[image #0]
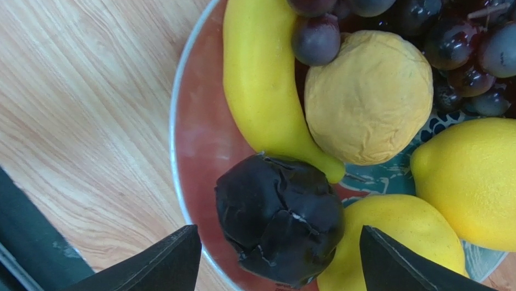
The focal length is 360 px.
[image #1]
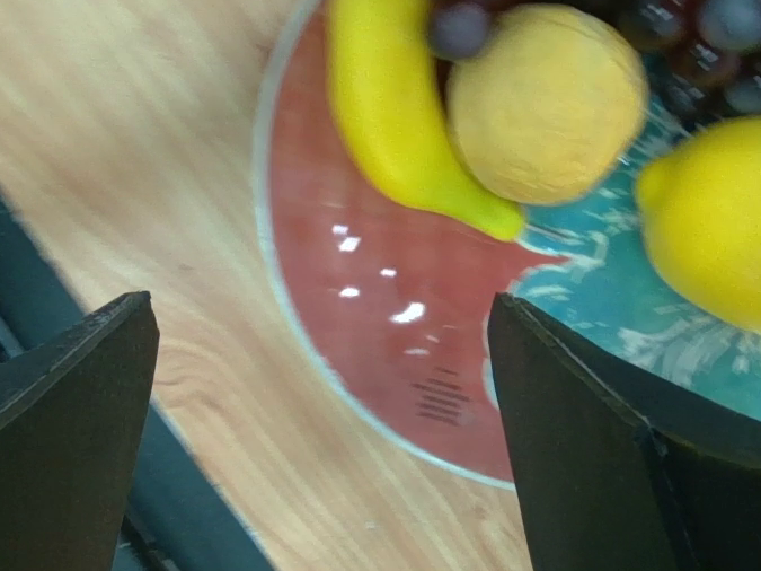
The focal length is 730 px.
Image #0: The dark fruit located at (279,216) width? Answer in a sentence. The real width of the dark fruit located at (279,216) is roughly 2.0 in.
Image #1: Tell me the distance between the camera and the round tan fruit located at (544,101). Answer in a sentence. The depth of the round tan fruit located at (544,101) is 8.1 in.
